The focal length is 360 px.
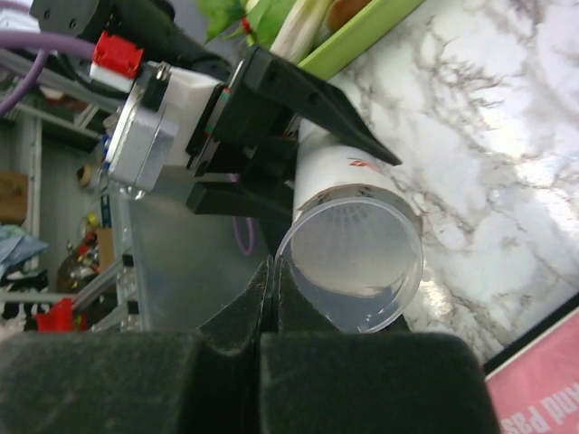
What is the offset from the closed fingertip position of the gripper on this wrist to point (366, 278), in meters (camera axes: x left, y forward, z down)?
(-0.047, 0.043, 0.012)

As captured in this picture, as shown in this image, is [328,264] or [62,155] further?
[62,155]

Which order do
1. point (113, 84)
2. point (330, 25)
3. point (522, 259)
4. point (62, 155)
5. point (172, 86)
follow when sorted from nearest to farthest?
point (113, 84) < point (172, 86) < point (522, 259) < point (330, 25) < point (62, 155)

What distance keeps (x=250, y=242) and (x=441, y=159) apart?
325mm

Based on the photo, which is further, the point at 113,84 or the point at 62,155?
the point at 62,155

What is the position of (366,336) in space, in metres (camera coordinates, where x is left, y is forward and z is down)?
(-0.007, 0.034, 0.011)

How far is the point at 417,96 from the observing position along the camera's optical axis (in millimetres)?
475

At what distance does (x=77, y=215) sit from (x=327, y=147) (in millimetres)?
2720

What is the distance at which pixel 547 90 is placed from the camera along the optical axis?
14.99 inches

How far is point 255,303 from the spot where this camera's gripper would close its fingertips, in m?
0.055

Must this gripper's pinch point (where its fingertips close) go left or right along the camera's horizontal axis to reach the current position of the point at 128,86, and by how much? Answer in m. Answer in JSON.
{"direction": "left", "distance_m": 0.071}

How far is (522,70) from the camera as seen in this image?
40.0 centimetres

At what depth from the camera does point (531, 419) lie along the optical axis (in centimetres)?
28.8

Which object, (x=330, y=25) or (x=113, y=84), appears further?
(x=330, y=25)

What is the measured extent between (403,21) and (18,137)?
277.7 cm

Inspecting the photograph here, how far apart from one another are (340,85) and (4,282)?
1.929 meters

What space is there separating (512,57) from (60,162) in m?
2.943

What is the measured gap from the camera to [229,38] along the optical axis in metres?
0.605

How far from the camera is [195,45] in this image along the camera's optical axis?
0.271 metres

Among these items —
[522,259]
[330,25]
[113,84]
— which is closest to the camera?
[113,84]

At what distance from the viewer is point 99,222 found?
234.7 centimetres

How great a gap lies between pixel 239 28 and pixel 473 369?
66.4cm

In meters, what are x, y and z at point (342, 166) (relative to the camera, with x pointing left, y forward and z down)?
(-0.028, 0.198, -0.029)

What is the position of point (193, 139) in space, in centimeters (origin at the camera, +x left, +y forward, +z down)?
(6.3, 22.4, -5.0)

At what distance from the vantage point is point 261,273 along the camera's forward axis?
12.3 centimetres

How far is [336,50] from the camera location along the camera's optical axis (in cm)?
50.6

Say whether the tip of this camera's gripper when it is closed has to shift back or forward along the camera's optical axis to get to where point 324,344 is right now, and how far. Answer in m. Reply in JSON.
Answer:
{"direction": "back", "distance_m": 0.116}
